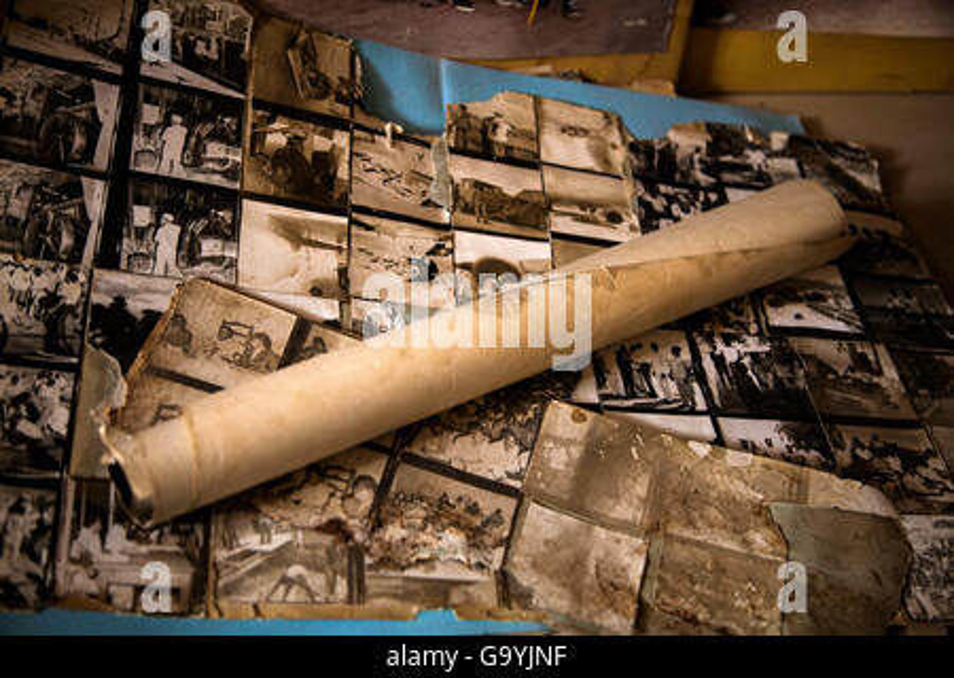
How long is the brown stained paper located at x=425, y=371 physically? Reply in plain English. Roughly 16.5 inches at its longest.
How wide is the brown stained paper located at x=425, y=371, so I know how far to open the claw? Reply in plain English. About 1.8 inches, judging by the image.
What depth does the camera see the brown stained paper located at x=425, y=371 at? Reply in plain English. It's roughly 21.8 inches from the lens.
